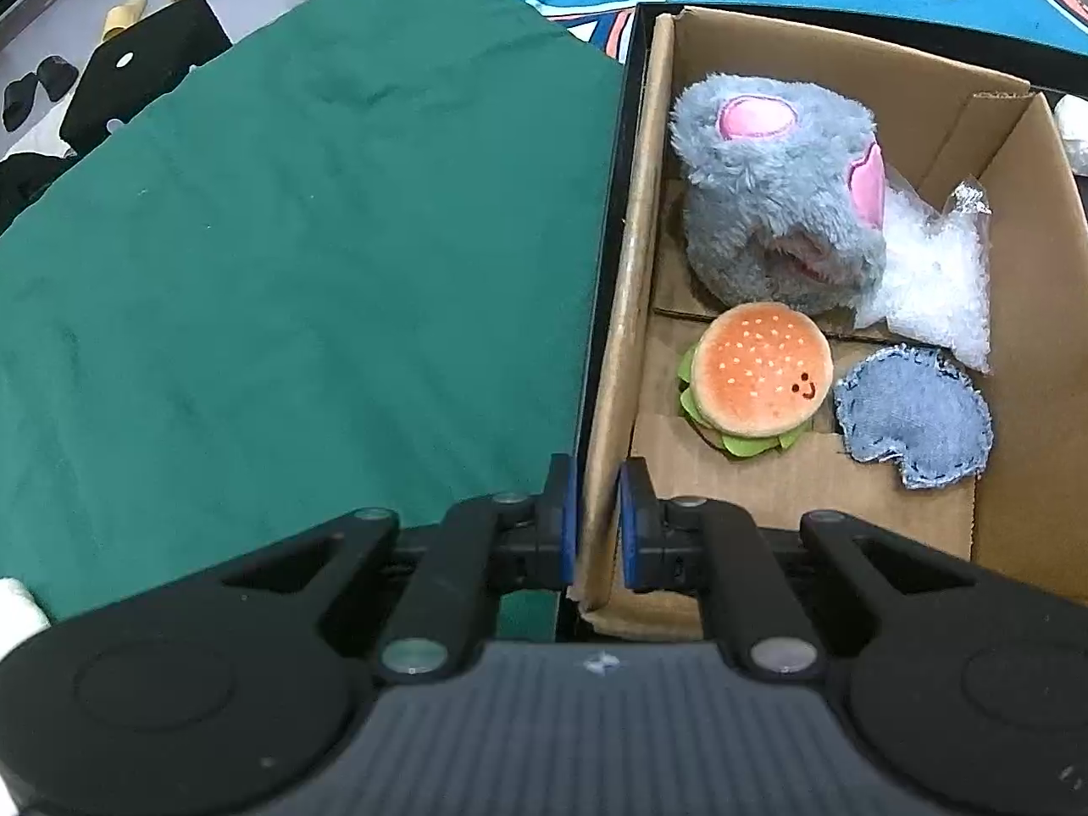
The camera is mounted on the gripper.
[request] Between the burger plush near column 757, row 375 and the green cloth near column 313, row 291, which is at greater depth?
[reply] Probably the green cloth.
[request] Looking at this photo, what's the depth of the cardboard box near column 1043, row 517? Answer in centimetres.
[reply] That's 16.3 cm.
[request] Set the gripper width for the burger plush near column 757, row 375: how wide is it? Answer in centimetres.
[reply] The burger plush near column 757, row 375: about 5.0 cm.
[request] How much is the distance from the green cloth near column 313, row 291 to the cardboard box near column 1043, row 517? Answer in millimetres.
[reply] Approximately 334 mm.
